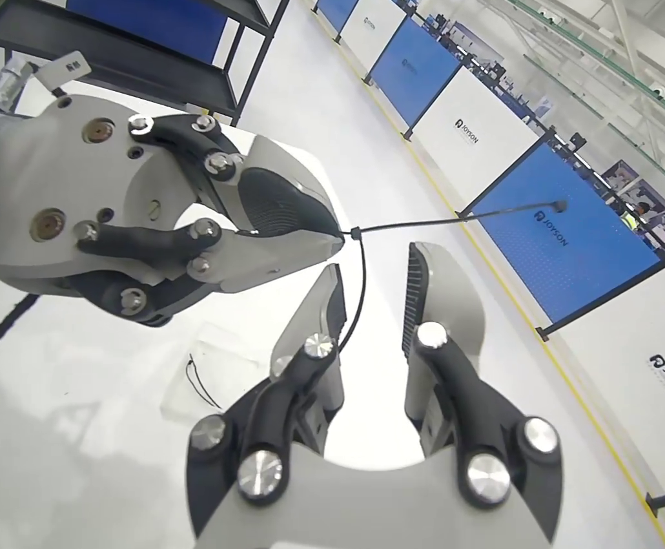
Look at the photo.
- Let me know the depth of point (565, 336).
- I'd estimate 93.7 in.
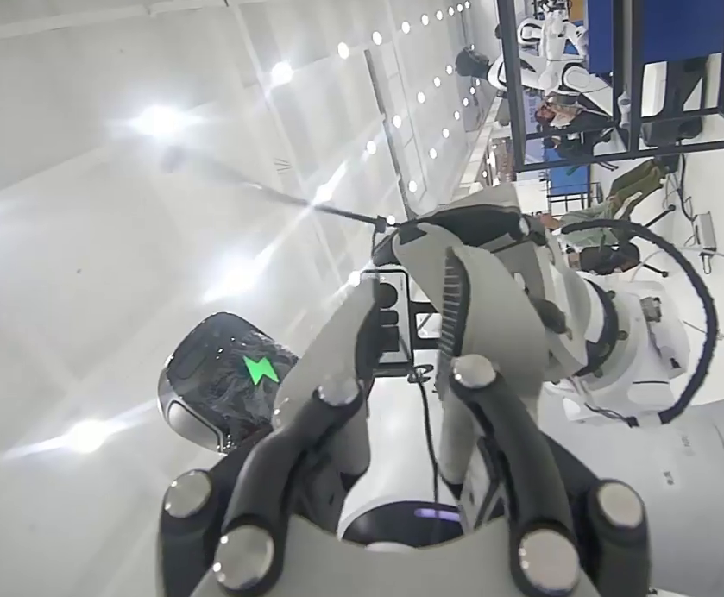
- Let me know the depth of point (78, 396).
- I'd estimate 179.4 in.
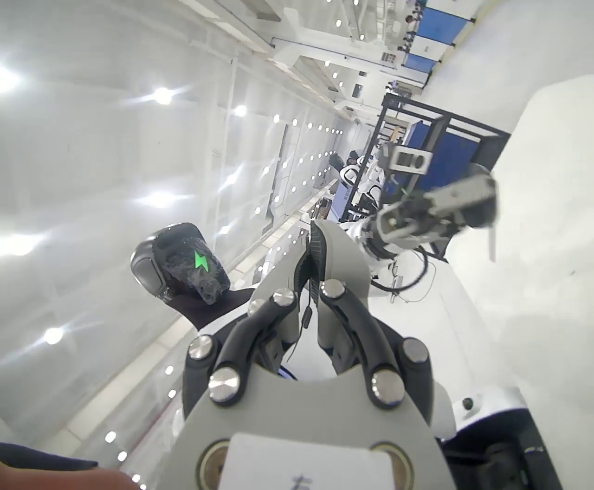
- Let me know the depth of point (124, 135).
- I'd estimate 151.1 in.
